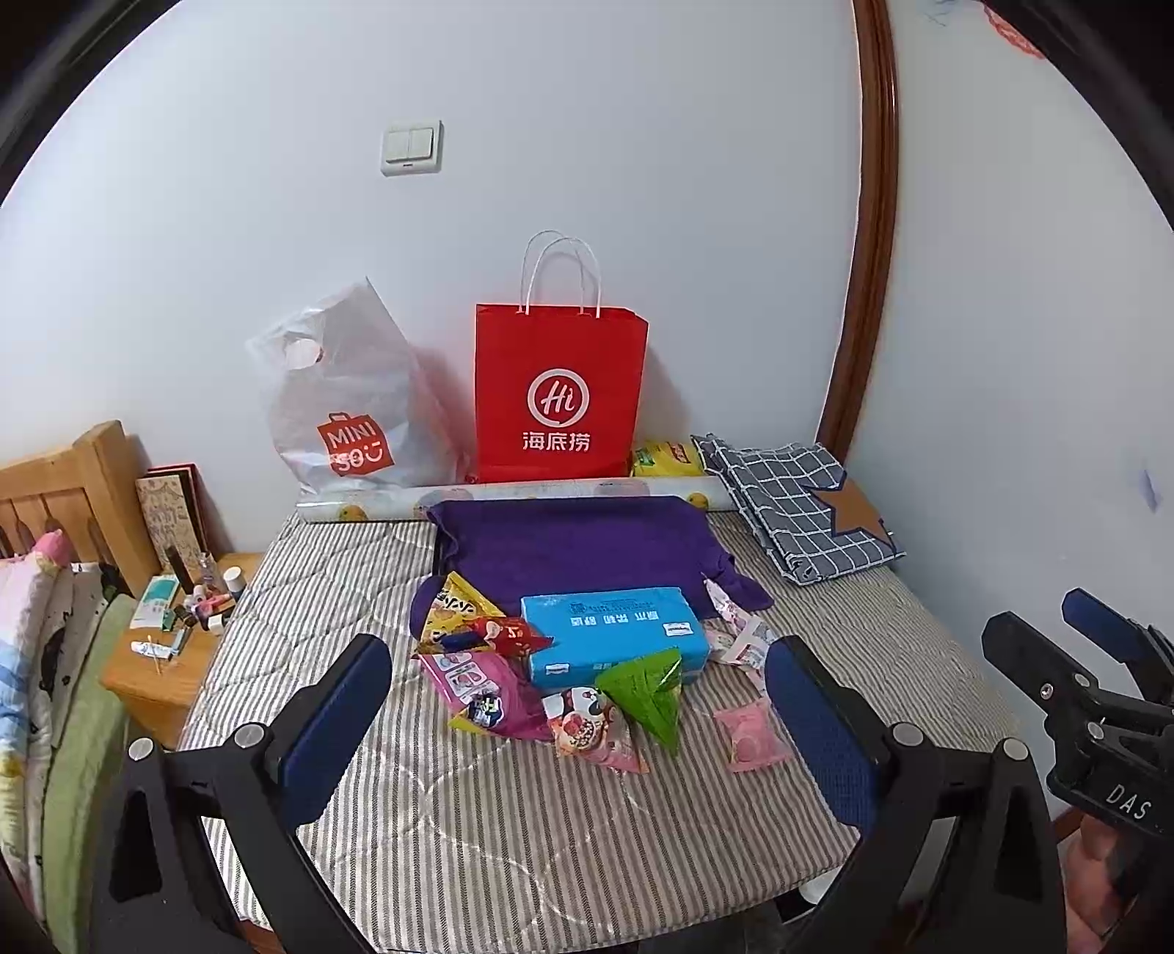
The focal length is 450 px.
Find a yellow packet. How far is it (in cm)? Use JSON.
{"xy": [458, 604], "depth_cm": 38.4}
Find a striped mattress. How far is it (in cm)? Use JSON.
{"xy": [458, 842], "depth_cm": 24.7}
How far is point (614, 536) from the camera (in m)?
0.591
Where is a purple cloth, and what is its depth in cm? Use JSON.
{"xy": [588, 544], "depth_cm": 57.4}
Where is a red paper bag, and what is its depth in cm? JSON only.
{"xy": [556, 376], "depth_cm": 59.1}
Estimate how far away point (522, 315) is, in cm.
54.0
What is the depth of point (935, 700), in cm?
36.0
